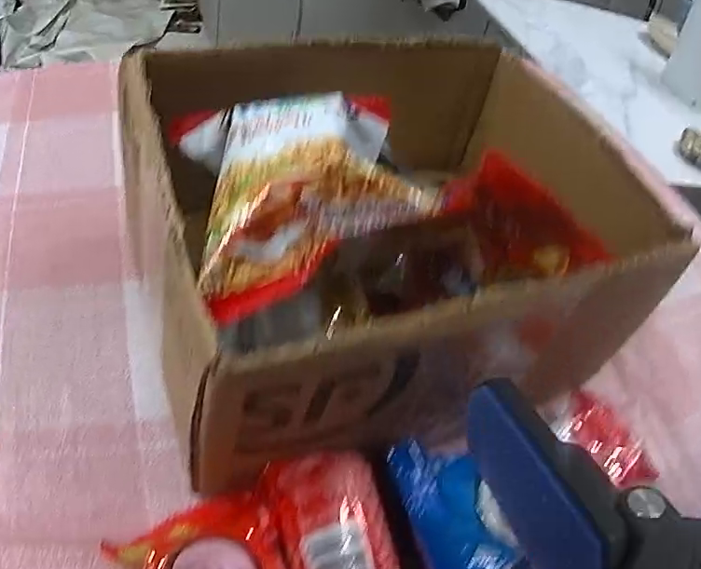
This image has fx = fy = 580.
estimated depth of the cardboard box located at <336, 401> ... 0.19 meters.
3D distance between the red bag located at <513, 224> and the blue cookie pack located at <457, 522> ... 0.11 meters.
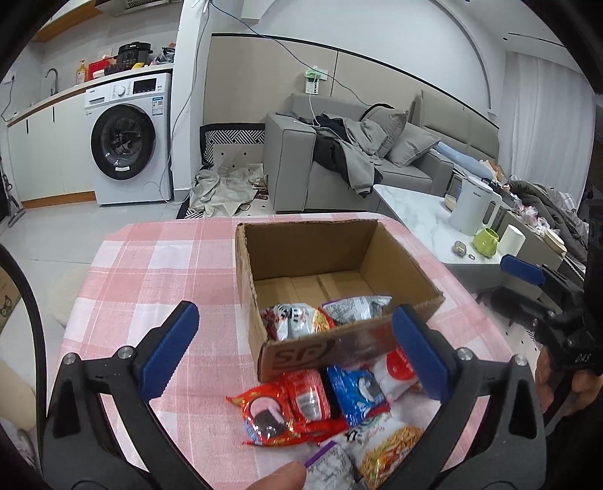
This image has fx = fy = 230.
estimated depth of the white marble side table located at <415, 204> ... 1.07 meters.
3D distance between the white marble side table located at <415, 204> and the red packet located at <271, 411> ... 1.15 meters.
